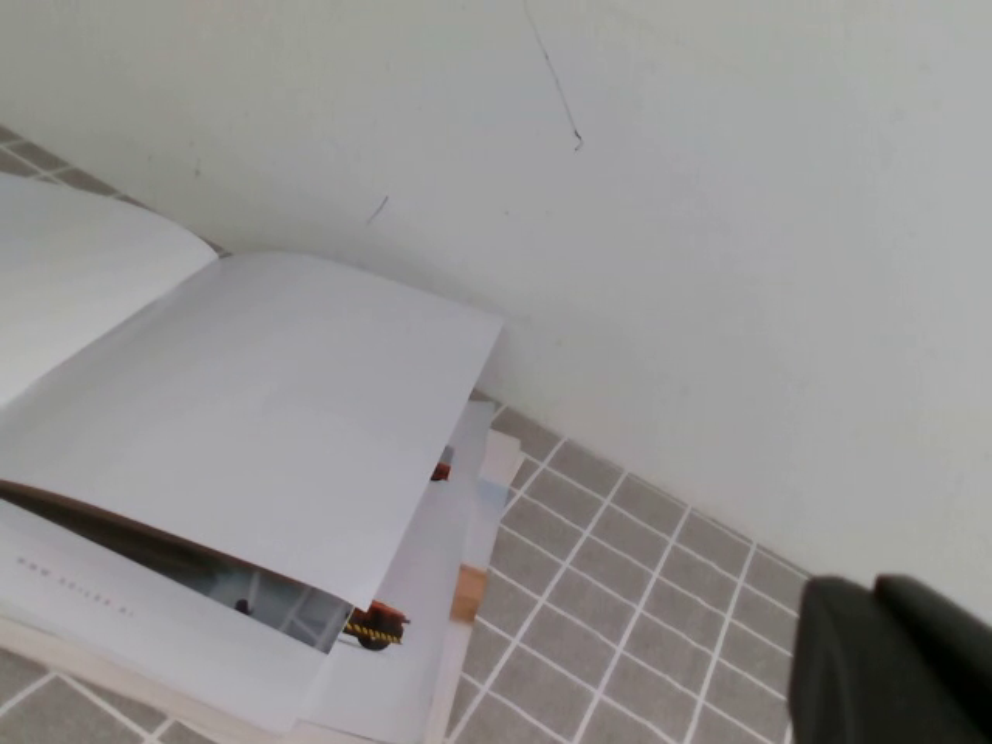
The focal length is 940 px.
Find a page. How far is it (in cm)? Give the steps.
Pixel: (267, 417)
Edge pixels: (95, 344), (434, 464)
Size in pixels = sqrt((434 - 95)^2 + (464 - 344)^2) = 360 px
Physical size: about 18.7 cm
Depth = focal length * physical size / size in pixels = 940 * 18.7 / 360 = 48.8 cm
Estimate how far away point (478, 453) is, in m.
0.53
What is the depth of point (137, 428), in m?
0.43
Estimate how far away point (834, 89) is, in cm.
44.3
